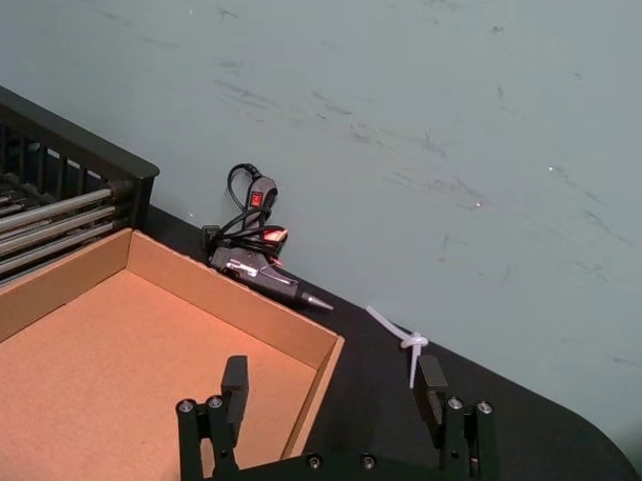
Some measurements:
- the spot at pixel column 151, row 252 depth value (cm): 34.8
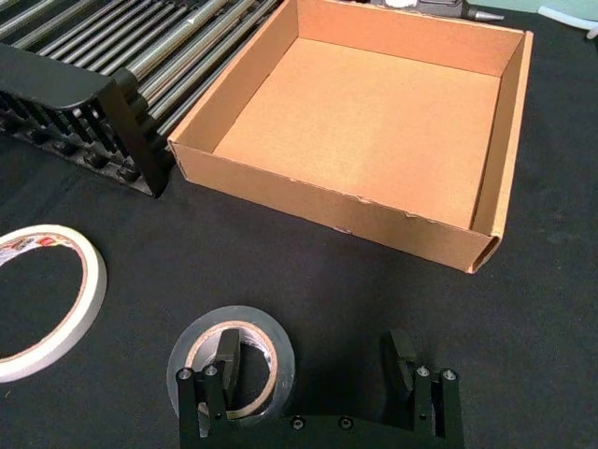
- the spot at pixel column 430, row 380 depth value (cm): 15.1
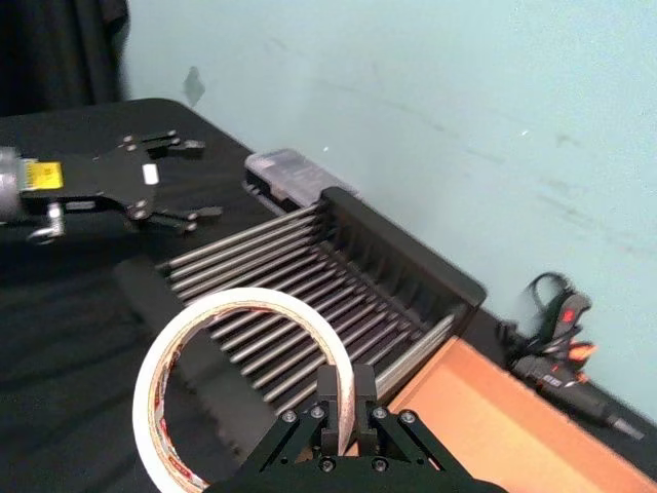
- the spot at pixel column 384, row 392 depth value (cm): 32.0
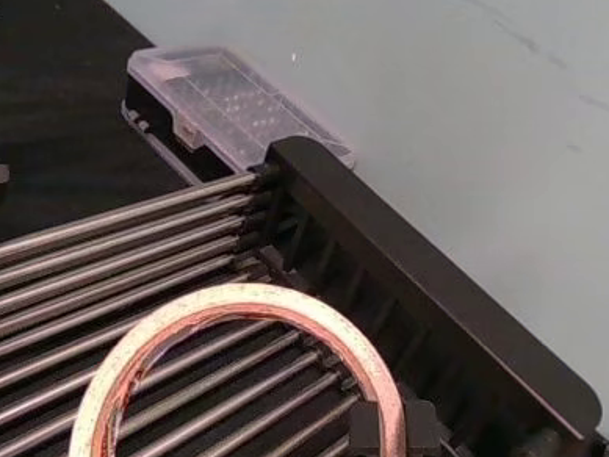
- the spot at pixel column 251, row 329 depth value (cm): 34.2
